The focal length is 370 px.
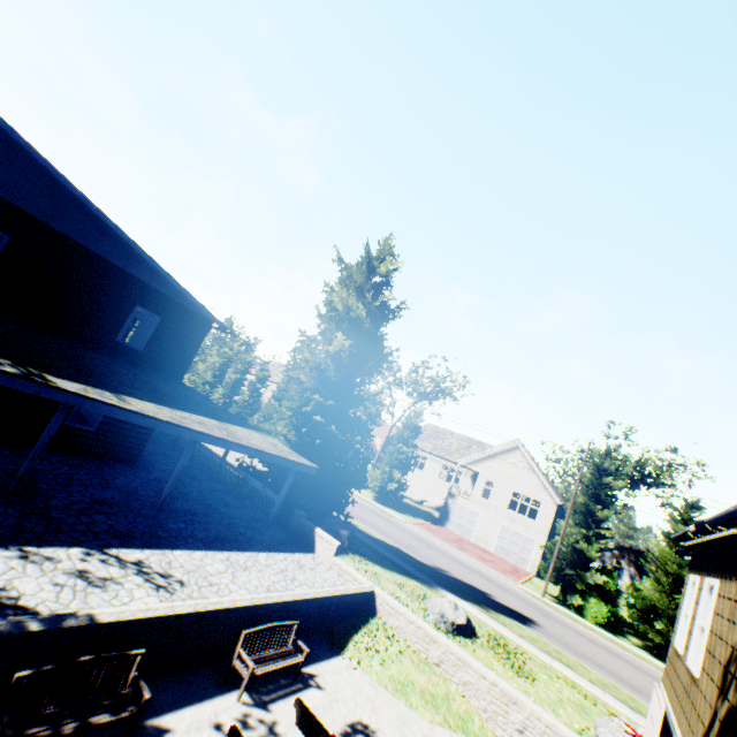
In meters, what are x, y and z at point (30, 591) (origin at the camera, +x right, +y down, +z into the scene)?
(-5.97, 3.94, 6.51)

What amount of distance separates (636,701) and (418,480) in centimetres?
3367

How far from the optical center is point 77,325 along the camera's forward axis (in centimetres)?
1323

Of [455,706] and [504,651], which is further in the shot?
[504,651]

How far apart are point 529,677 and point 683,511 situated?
69.8 ft

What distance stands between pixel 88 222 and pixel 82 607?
12.2 m

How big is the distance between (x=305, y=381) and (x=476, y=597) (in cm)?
1400

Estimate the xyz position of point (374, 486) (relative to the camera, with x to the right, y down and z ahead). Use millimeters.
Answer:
(649, 12102, 37781)

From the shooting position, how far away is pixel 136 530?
406 inches

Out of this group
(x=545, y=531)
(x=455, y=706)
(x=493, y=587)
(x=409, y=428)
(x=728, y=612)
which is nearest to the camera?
(x=728, y=612)

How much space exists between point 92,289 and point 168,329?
299 cm

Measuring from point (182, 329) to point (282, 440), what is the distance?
6.83m

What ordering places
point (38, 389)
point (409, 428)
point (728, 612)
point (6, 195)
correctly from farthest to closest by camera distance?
point (409, 428) → point (6, 195) → point (38, 389) → point (728, 612)

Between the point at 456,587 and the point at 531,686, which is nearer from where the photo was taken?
the point at 531,686

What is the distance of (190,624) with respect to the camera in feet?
24.8

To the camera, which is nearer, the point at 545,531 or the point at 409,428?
the point at 545,531

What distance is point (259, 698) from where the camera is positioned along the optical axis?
7.82 m

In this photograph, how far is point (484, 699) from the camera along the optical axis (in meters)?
10.4

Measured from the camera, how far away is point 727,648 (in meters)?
5.08

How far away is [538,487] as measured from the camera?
117ft

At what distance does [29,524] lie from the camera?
27.6ft

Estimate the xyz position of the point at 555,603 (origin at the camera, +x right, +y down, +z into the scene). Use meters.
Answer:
(13.45, 16.93, 26.48)

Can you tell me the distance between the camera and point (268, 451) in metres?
14.5
